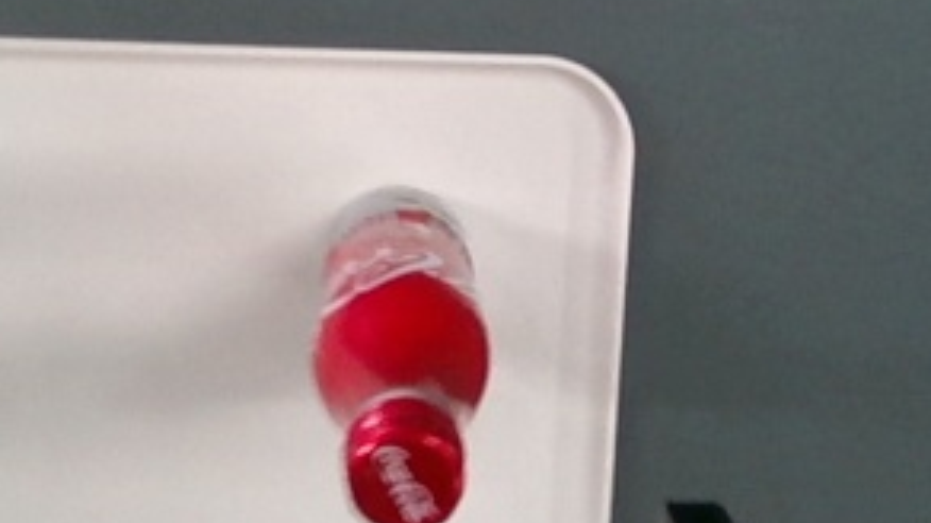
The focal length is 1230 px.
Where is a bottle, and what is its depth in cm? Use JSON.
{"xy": [400, 355], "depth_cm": 30.5}
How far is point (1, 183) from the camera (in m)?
0.423
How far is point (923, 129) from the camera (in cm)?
42.3
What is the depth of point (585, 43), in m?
0.418
